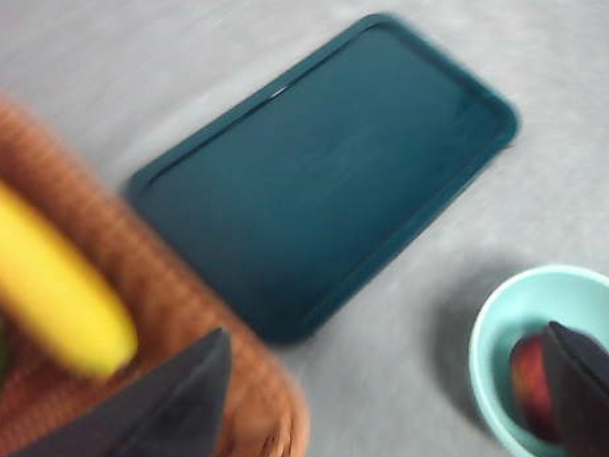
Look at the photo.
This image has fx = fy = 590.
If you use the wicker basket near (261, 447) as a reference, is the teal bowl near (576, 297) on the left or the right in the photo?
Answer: right
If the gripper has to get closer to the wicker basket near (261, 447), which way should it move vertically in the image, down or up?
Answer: down
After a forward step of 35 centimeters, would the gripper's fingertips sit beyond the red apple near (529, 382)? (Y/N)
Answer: Y
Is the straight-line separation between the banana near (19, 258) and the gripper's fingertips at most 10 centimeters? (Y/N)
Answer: N
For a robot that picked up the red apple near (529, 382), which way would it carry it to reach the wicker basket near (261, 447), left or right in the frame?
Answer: left
